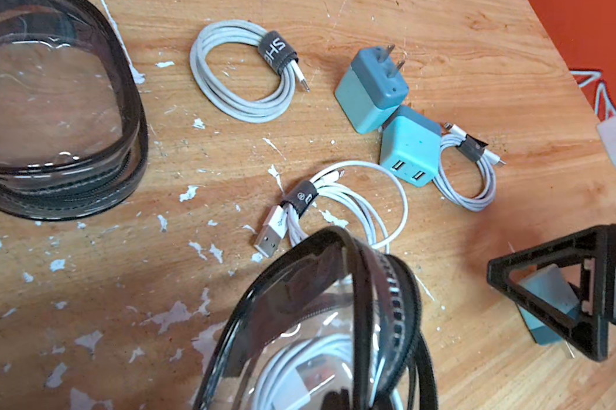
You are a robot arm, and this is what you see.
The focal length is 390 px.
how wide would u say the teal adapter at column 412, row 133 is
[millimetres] 47 mm
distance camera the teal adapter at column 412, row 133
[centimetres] 29.2 cm
